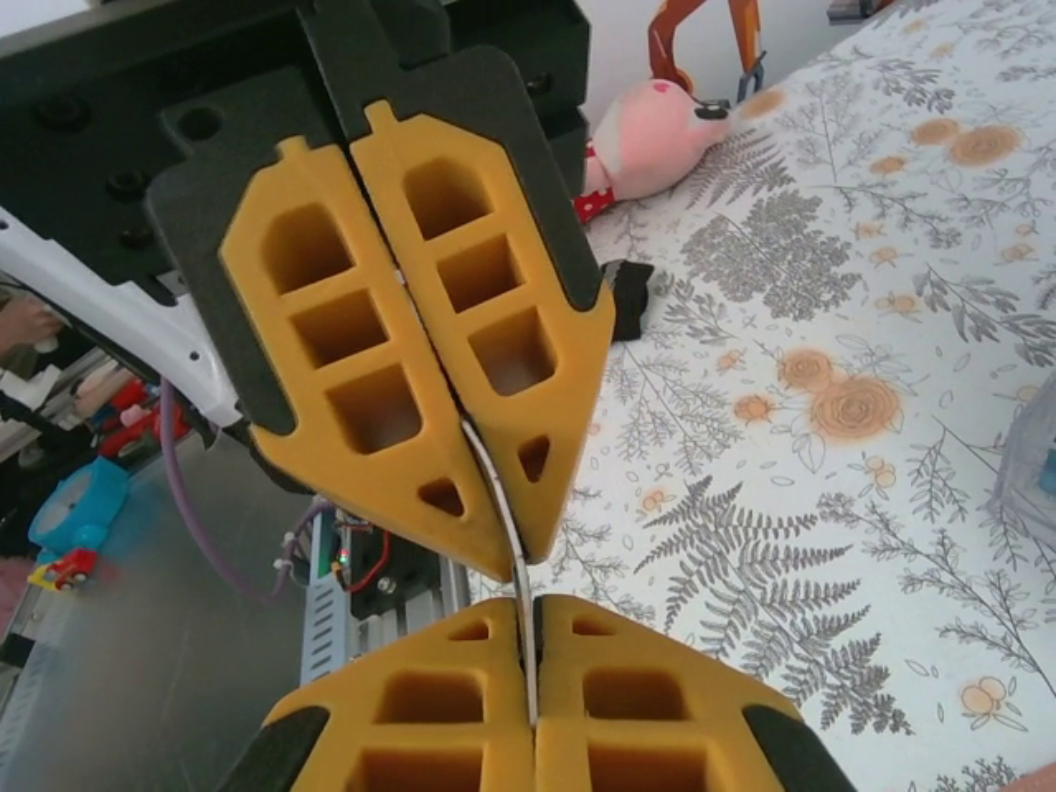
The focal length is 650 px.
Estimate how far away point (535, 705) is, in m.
0.06
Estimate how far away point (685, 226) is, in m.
0.54
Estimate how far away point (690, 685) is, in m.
0.07
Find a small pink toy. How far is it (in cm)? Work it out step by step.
Pixel: (654, 132)
Opposite edges: (605, 115), (672, 184)
Span in the image = sqrt((672 - 605)**2 + (184 - 115)**2) = 96 px
Actual span ~ 8.2 cm
Depth = focal length * actual span / span in the image = 650 * 8.2 / 96 = 55.5 cm
